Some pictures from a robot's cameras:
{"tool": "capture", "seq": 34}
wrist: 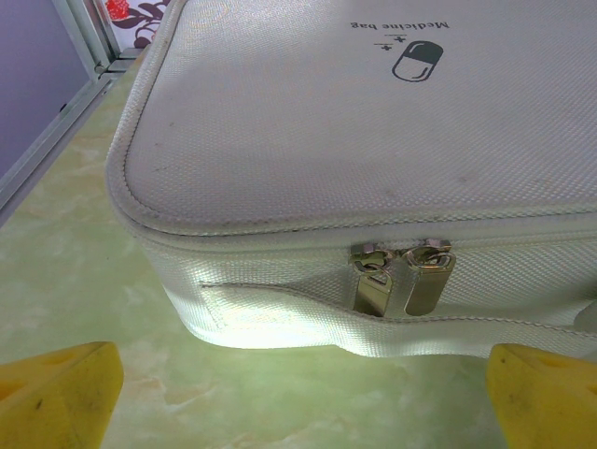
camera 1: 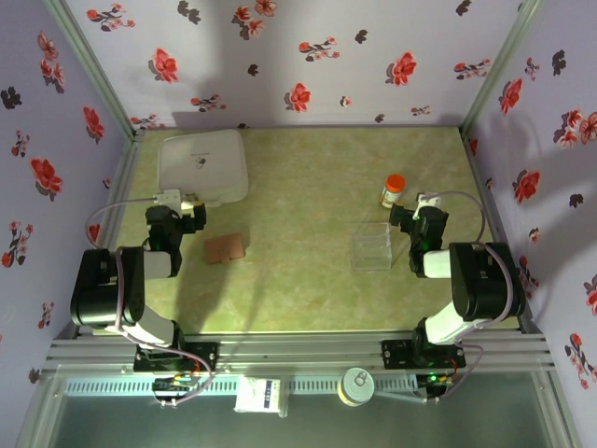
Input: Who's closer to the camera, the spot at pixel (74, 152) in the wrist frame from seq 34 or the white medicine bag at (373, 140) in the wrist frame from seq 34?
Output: The white medicine bag at (373, 140) in the wrist frame from seq 34
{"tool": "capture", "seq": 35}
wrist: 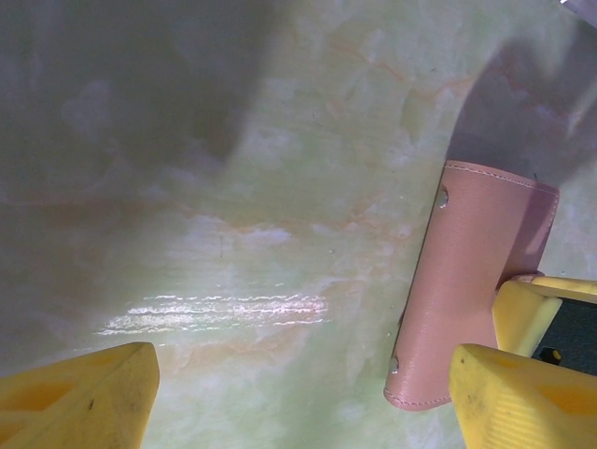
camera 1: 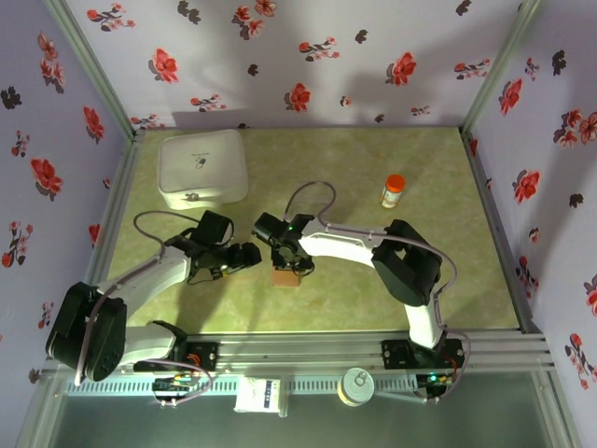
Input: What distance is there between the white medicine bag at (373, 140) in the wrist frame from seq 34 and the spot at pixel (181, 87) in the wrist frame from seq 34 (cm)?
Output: 8.2 centimetres
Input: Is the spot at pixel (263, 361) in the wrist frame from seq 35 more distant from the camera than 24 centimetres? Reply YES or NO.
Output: NO
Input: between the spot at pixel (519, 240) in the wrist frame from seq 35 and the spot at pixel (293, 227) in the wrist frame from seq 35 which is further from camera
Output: The spot at pixel (519, 240) in the wrist frame from seq 35
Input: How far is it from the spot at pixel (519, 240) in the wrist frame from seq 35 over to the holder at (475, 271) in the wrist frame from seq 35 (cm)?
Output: 2.6 centimetres
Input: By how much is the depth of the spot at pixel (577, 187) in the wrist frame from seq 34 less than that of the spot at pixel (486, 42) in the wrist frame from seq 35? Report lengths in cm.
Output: 4.8 centimetres
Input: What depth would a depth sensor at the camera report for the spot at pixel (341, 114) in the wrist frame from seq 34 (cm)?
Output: 13.0 centimetres
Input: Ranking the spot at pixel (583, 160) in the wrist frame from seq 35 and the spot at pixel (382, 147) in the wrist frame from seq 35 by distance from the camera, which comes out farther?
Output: The spot at pixel (583, 160) in the wrist frame from seq 35
